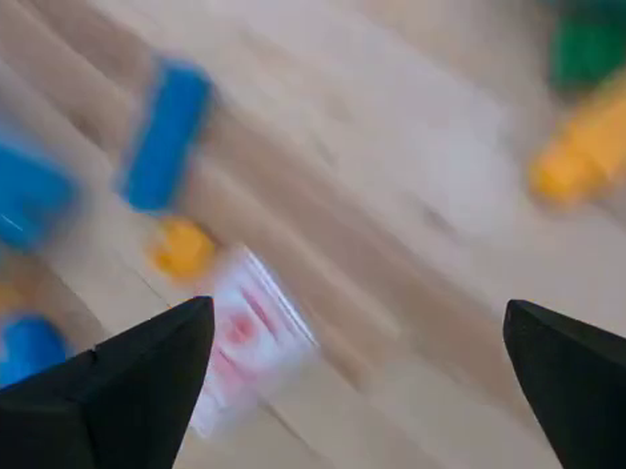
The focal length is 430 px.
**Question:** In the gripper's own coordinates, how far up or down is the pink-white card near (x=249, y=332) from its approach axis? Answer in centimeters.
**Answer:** 7.9 down

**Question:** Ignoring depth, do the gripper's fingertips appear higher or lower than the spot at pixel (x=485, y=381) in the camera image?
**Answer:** higher

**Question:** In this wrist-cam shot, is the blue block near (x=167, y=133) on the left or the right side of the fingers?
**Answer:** left

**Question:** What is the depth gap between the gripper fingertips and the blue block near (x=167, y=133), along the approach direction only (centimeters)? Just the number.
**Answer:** 19.2

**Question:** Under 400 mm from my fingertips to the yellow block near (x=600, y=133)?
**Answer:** yes

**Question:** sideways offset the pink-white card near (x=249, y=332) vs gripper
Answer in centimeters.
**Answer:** 5.1 left

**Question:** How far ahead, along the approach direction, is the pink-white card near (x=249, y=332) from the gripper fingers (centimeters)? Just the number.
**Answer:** 11.6

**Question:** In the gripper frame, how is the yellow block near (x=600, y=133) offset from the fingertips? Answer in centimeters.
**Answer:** 11.7 right, 3.3 up, 10.6 forward

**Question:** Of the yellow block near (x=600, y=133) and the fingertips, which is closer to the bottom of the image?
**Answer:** the fingertips

